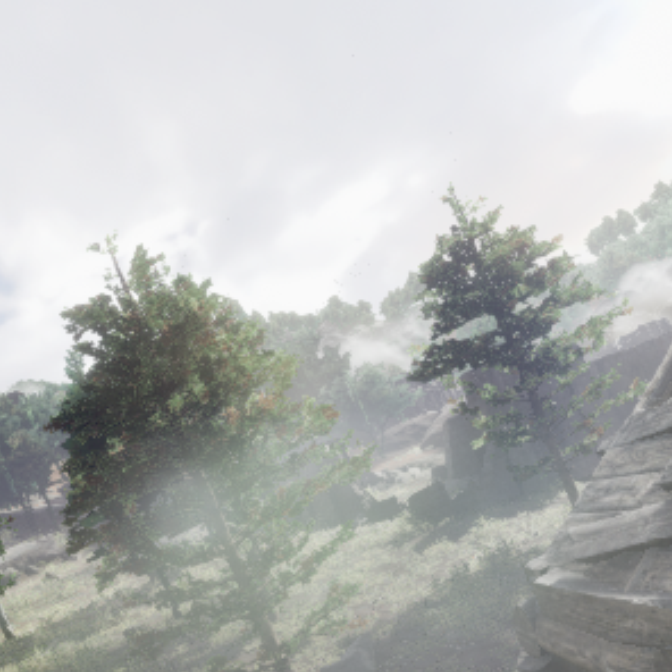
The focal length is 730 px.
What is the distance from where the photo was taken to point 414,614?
60.9ft

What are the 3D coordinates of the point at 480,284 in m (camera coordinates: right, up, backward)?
(4.60, 1.46, -24.16)

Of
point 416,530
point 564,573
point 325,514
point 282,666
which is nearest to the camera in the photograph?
point 564,573

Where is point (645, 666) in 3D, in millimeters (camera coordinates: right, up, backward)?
(2486, -2693, -5740)

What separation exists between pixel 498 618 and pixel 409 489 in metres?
29.6

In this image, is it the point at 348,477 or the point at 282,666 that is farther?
the point at 348,477

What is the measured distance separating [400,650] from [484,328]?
169ft

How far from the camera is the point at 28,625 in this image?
31.1 m

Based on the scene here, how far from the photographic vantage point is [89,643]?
25.8 m

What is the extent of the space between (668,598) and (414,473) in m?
44.4

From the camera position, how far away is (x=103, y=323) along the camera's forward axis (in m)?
13.4

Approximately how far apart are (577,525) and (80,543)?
28.5 ft

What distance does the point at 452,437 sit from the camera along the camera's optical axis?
43071 mm

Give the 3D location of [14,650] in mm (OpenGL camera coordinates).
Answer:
(-12860, -12659, -27108)

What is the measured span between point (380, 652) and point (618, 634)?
12.0m

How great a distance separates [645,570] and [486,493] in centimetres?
2586

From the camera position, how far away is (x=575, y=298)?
75.6 feet

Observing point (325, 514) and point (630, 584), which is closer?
point (630, 584)

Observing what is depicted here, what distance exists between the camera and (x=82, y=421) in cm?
1308

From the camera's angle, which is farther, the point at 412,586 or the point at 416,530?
the point at 416,530

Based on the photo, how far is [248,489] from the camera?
13.8 meters

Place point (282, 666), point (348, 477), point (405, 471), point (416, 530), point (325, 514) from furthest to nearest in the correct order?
point (405, 471) > point (325, 514) > point (416, 530) > point (348, 477) > point (282, 666)

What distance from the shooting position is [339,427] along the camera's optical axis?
63.4 meters
